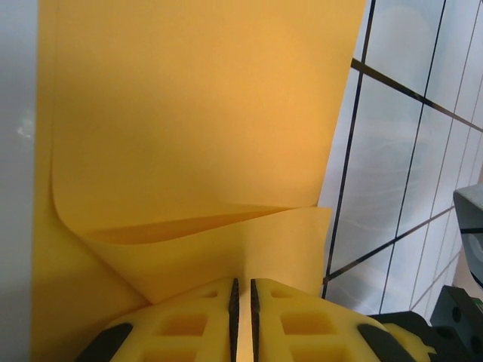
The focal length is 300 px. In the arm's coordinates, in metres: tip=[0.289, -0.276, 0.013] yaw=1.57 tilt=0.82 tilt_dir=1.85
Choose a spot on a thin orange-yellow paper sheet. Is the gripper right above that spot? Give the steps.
Thin orange-yellow paper sheet: at (186, 113)
Where the gripper would land: (237, 287)
Offset right in the picture ≈ -0.015 m
Offset up in the picture ≈ 0.055 m
Picture right, in the arm's axes = (cos(yaw), sin(yaw)) = (cos(1.57), sin(1.57)) = (0.001, 1.000)
Picture up, in the arm's axes = (-sin(yaw), cos(yaw)) = (-1.000, 0.001)
Move = offset right × picture right + offset up × picture up = -0.015 × (0.001, 1.000) + 0.055 × (-1.000, 0.001) = (-0.055, -0.015) m
New position = tip + move = (0.289, -0.276) + (-0.055, -0.015) = (0.234, -0.291) m
Length of the move = √((-0.055)² + (-0.015)²) = 0.057 m
Lined up (within 0.02 m)? 0.057 ≥ 0.02, so no
